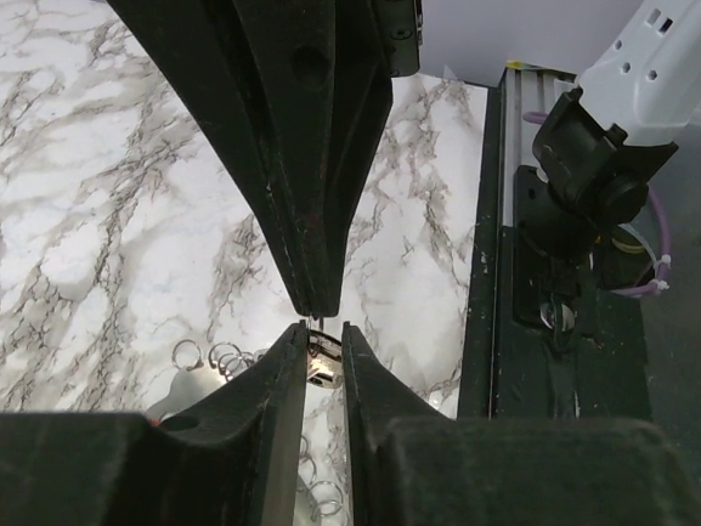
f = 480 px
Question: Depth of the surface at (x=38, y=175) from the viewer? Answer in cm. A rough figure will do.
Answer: 44 cm

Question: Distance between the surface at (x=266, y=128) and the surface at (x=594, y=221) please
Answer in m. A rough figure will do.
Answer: 0.34 m

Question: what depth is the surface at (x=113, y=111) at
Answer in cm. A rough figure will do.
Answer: 51 cm

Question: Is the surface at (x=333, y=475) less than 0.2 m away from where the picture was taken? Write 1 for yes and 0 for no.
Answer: 0

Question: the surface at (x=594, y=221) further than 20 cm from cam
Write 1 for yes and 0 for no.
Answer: 1

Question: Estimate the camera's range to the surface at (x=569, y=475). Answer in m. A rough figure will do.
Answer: 0.03 m

